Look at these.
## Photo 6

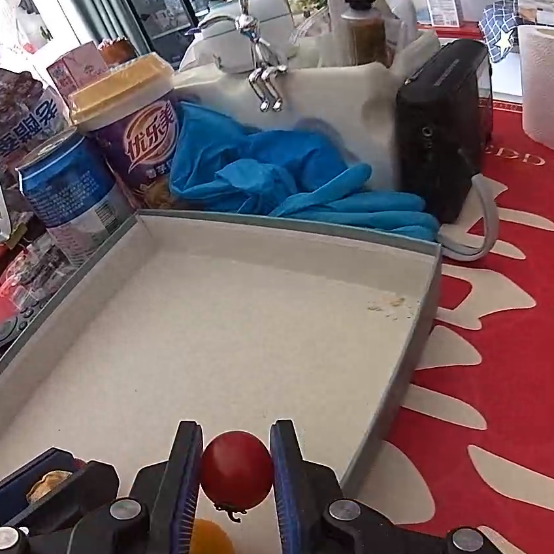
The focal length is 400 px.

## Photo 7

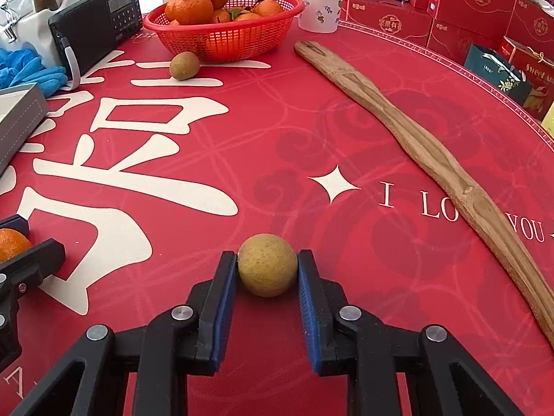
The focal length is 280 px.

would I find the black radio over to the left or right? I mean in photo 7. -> Left
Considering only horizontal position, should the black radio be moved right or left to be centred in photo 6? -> Left
